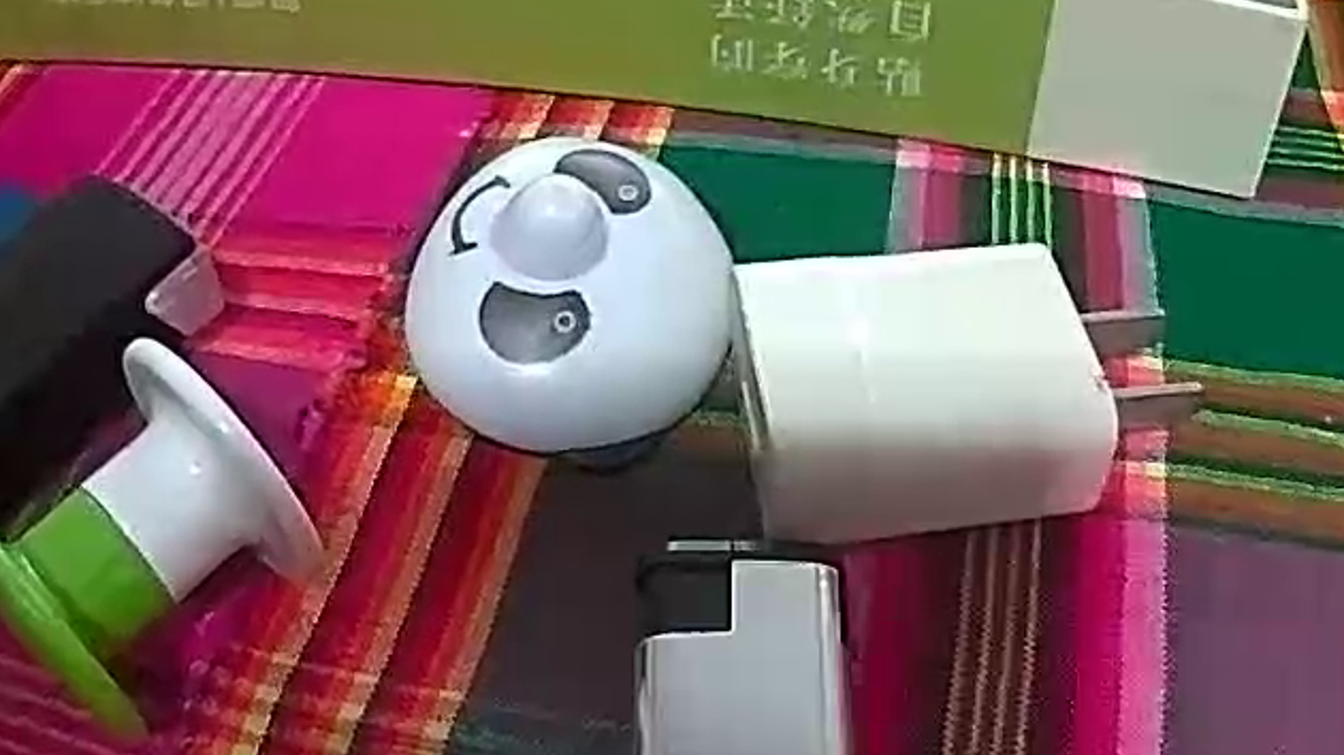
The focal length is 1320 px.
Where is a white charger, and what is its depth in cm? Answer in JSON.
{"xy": [926, 387], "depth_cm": 14.1}
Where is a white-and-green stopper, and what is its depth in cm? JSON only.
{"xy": [137, 536], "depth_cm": 12.6}
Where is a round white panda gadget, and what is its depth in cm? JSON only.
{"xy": [568, 301], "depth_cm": 15.3}
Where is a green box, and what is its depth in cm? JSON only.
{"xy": [606, 24], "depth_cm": 19.4}
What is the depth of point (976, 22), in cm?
17.9
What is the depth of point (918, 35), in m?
0.183
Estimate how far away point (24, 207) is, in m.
0.171
